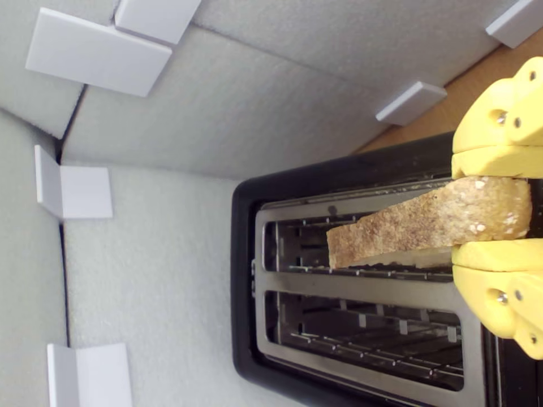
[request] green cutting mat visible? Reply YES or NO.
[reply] NO
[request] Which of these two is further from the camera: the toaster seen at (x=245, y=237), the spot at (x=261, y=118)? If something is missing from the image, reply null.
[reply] the spot at (x=261, y=118)
